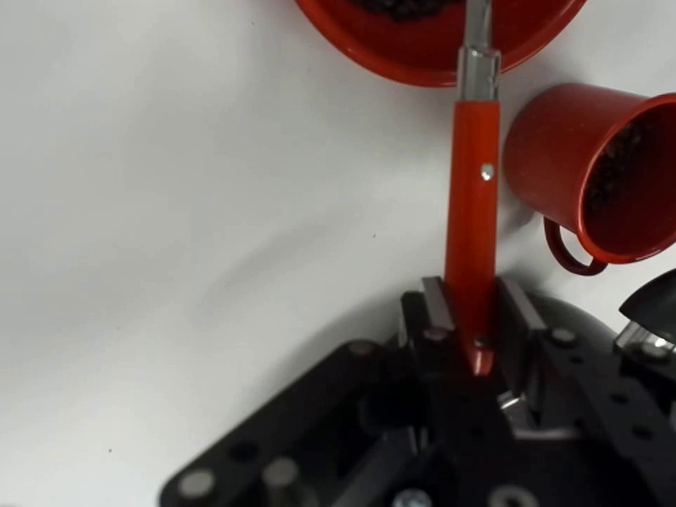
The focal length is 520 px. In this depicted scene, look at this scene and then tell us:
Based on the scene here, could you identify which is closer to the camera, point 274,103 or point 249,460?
point 249,460

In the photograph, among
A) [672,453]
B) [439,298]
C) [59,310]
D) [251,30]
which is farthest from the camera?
[59,310]

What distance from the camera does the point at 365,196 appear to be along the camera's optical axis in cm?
30.6

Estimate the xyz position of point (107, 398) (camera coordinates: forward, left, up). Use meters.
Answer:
(0.318, 0.137, -0.086)

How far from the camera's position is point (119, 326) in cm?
30.1

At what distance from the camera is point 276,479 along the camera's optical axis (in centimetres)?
8.4

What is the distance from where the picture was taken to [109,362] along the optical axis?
309 millimetres

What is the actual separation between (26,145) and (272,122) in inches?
4.53

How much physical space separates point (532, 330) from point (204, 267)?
0.696 feet

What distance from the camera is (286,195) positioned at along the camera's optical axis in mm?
294

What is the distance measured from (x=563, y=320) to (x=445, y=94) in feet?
0.513

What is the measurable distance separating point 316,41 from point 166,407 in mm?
236

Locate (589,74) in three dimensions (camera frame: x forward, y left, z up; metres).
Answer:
(0.309, -0.155, 0.111)

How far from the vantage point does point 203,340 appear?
0.319m

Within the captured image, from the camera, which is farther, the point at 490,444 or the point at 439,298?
the point at 439,298

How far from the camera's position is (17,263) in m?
0.274

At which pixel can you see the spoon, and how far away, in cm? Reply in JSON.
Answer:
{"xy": [472, 176], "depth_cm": 15.3}

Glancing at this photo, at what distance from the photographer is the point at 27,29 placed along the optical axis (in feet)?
0.772
